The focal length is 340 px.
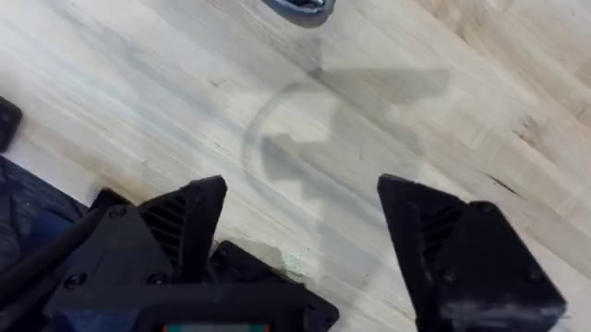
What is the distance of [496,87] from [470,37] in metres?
0.07

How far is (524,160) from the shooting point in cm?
42.7

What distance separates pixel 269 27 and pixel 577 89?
37.6cm

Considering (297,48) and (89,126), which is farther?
(89,126)

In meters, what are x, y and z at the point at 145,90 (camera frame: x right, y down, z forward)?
(-0.189, -0.087, 0.414)

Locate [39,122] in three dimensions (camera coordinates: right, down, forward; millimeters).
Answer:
(-329, -50, 426)

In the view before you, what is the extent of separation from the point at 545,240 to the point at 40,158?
678 mm

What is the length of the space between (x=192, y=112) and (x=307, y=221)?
205mm

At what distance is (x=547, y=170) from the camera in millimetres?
430

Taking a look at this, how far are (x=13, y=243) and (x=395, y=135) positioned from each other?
5.714 ft

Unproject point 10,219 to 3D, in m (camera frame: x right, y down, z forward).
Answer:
(-1.219, 0.244, 1.422)

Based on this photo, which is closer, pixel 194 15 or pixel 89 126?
pixel 194 15

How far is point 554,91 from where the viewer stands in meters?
0.41

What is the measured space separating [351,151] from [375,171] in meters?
0.04

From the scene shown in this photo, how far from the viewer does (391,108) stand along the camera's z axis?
16.29 inches

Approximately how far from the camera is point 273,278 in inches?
18.36

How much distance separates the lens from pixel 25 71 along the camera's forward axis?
41.0 centimetres

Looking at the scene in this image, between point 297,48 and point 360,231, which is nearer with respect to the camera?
point 297,48

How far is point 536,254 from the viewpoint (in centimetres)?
46.1

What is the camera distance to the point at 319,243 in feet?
1.52

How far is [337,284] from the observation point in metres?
0.48
